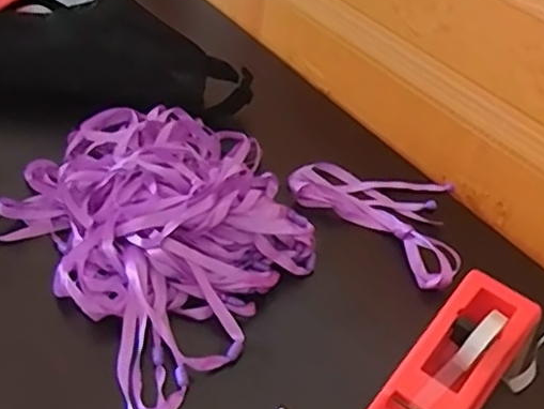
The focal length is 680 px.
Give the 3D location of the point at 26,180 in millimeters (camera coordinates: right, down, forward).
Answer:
(-237, -23, 646)

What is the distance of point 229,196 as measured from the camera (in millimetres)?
592

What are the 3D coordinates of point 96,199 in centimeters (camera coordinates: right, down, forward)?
(-15.7, -0.4, 60.1)

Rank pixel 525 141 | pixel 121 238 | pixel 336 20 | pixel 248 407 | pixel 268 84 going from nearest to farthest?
pixel 248 407, pixel 121 238, pixel 525 141, pixel 336 20, pixel 268 84

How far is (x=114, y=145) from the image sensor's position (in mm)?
647

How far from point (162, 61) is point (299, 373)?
1.511 ft

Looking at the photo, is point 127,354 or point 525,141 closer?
point 127,354

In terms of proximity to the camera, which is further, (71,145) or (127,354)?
(71,145)

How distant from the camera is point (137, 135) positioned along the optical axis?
26.04 inches

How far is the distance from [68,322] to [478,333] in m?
0.32

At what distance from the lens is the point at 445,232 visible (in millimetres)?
657

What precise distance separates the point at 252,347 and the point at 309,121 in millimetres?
588

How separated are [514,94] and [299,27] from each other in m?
0.32

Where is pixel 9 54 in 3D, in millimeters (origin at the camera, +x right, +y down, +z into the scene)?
(-307, -175, 789)

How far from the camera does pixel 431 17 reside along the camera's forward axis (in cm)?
66.3

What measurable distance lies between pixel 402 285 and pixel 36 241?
327mm

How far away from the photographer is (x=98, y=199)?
1.976 ft

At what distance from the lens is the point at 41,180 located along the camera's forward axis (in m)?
0.64

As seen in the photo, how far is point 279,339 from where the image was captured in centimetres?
55.2

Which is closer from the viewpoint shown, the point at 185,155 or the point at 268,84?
the point at 185,155

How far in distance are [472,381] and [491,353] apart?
0.03m

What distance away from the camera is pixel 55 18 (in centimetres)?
79.5

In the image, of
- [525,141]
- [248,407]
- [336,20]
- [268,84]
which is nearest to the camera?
[248,407]
